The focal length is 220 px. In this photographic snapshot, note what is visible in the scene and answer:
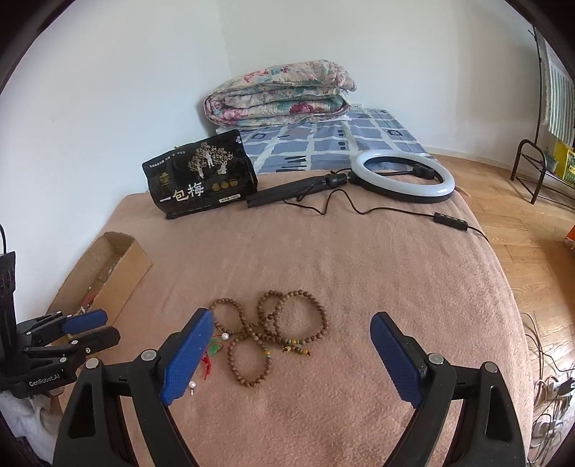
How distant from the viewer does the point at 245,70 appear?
3.593ft

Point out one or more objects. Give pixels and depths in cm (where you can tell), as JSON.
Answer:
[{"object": "ring light", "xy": [402, 176]}, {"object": "folded floral quilt", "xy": [280, 93], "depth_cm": 84.9}, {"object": "wooden floor", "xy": [521, 215]}, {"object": "cardboard box", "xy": [133, 258], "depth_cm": 31.0}, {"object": "small pearl", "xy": [193, 384]}]

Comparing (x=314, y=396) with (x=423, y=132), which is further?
(x=423, y=132)

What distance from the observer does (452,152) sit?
1197 mm

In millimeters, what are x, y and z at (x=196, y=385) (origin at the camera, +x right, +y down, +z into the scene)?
(-105, 153, 199)

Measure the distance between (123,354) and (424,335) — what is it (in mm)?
399

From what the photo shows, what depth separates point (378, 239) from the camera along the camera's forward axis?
31.7cm

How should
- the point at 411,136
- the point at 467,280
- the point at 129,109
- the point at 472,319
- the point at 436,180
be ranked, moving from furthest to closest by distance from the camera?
the point at 411,136 → the point at 129,109 → the point at 436,180 → the point at 467,280 → the point at 472,319

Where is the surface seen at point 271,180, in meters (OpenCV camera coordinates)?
(-0.042, -0.159, 0.490)

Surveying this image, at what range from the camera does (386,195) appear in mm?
388

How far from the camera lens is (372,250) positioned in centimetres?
30.4

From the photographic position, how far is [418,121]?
113.5 centimetres

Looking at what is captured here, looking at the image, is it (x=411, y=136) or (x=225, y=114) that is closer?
(x=411, y=136)

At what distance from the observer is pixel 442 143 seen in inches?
46.52

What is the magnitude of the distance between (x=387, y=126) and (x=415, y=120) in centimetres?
61.3

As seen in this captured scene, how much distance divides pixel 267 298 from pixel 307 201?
0.218 m

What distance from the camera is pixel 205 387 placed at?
0.198 m

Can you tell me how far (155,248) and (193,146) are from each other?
0.219m
